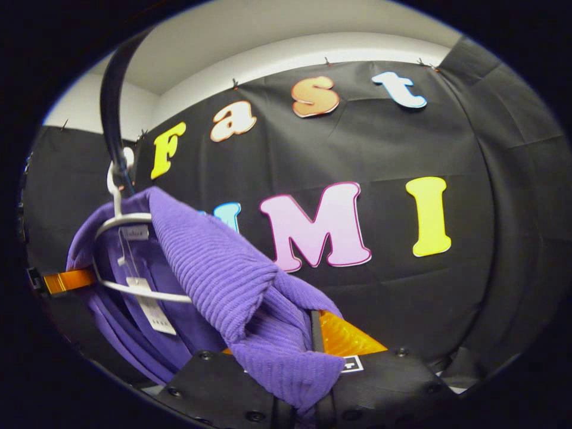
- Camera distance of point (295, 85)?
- 69.5 cm.
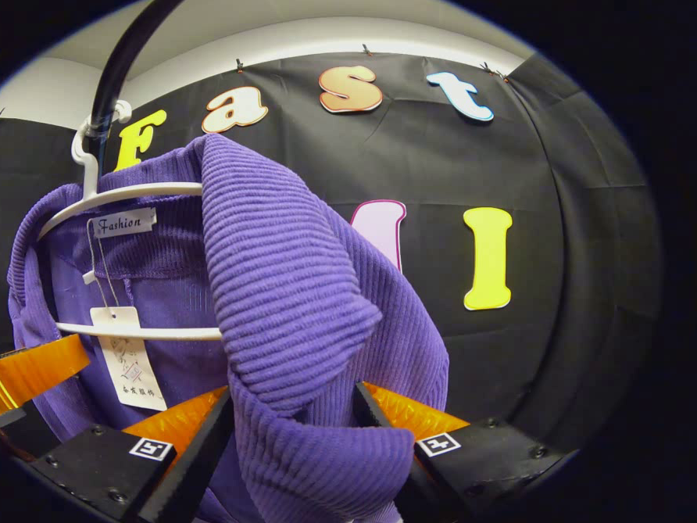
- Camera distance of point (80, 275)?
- 9.8 cm.
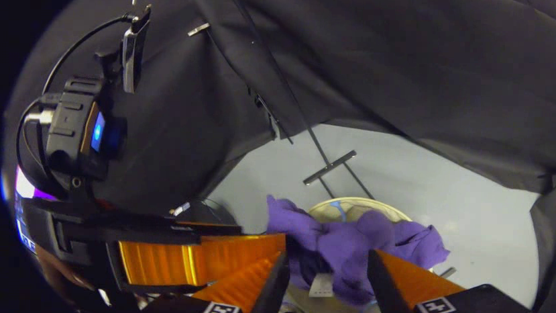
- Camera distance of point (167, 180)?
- 116.2 cm.
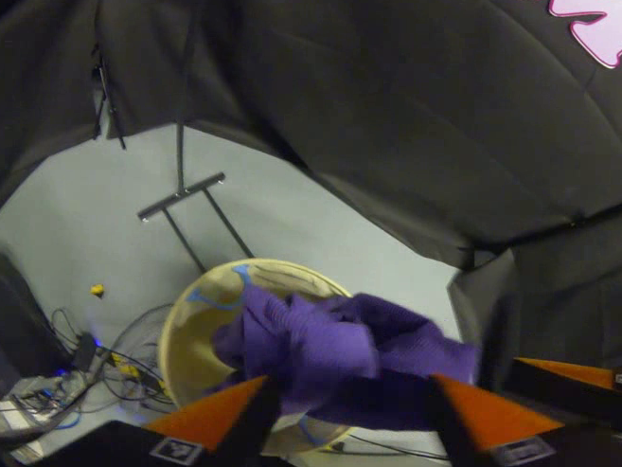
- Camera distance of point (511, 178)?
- 62.0 cm.
